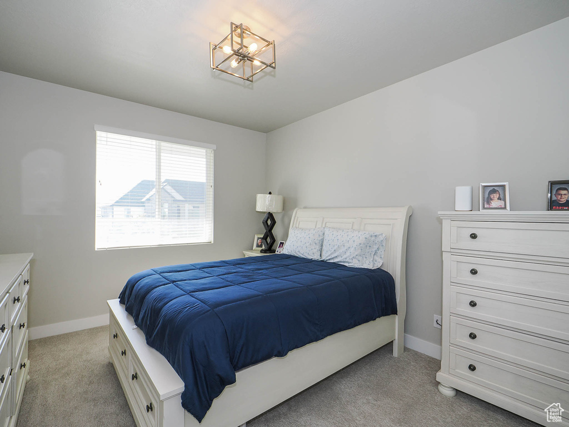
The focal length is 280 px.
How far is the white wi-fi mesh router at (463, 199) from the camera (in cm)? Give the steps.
Endpoints: (463, 185), (463, 211)
Physical span ≈ 19.1 cm
Span in the image = 211 − 185 = 26 px
Depth = focal length × physical span / span in the image = 280 × 19.1 / 26 = 205.7 cm
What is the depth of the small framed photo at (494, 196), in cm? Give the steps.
Endpoints: (479, 196), (509, 196)
Physical span ≈ 21.6 cm
Span in the image = 509 − 479 = 30 px
Depth = focal length × physical span / span in the image = 280 × 21.6 / 30 = 201.6 cm
